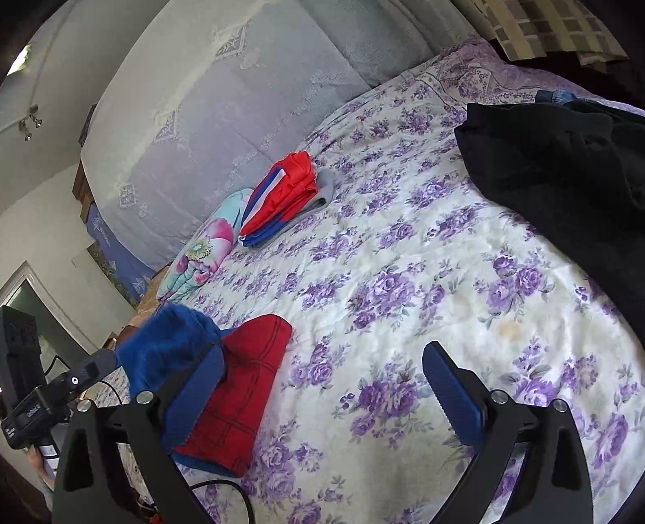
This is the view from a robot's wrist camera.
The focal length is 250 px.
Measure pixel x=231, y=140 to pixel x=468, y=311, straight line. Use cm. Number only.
96.8
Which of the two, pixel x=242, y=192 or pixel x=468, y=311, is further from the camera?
pixel x=242, y=192
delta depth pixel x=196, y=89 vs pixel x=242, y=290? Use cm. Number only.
26.1
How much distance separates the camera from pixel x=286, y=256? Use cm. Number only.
41.9
